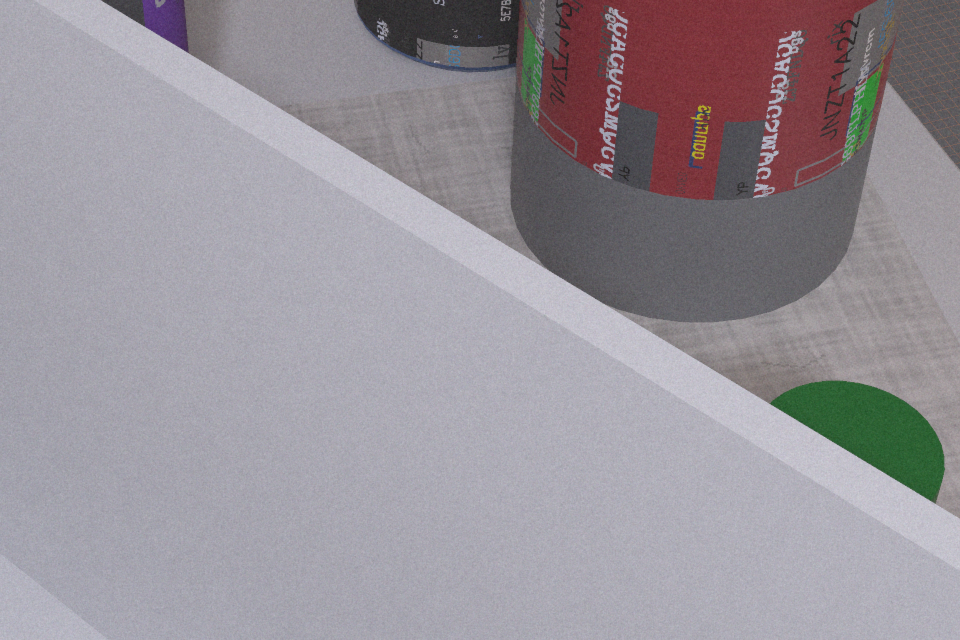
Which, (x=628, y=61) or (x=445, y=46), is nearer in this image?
(x=628, y=61)

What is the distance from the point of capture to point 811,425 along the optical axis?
0.329 m

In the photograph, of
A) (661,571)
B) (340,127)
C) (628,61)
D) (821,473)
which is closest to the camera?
(821,473)

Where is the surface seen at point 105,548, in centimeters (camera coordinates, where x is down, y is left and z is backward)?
(4.4, 7.2, -40.4)

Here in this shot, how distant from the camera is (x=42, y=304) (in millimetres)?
362

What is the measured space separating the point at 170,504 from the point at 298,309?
0.081 metres

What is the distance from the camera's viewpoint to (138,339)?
1.130 ft

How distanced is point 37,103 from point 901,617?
0.156m

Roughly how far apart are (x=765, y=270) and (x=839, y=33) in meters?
0.068

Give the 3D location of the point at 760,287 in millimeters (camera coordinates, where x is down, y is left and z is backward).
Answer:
(-8, -67, -498)

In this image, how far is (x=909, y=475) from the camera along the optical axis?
322mm

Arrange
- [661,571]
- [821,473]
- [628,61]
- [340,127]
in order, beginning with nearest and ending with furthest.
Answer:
[821,473] < [661,571] < [628,61] < [340,127]

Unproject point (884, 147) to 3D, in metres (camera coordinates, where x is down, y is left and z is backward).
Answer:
(-0.046, -0.107, -0.554)

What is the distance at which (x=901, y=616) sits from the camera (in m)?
0.250

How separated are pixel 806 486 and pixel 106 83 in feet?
0.402

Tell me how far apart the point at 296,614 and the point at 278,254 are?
0.286 ft

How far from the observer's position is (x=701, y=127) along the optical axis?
459 mm

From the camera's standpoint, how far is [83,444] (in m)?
0.383

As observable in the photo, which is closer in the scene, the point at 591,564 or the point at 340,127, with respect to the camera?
the point at 591,564

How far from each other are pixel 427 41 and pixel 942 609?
34.2 centimetres

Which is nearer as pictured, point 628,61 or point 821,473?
point 821,473

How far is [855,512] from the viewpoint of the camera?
24.5 cm

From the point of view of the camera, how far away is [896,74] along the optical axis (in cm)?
172.4
